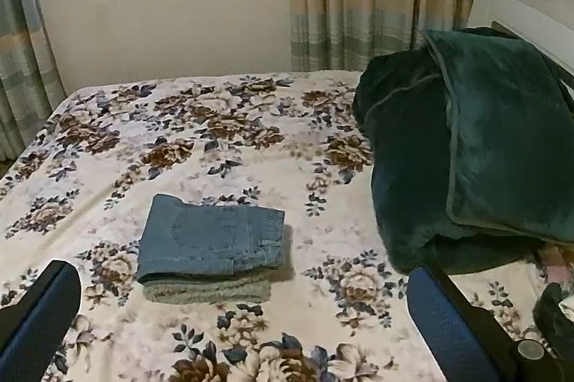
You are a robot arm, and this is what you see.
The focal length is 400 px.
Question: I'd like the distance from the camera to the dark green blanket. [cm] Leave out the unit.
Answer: 69.5

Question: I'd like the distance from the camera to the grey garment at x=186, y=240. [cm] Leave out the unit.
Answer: 84.3

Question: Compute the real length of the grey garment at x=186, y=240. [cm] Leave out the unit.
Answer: 31.3

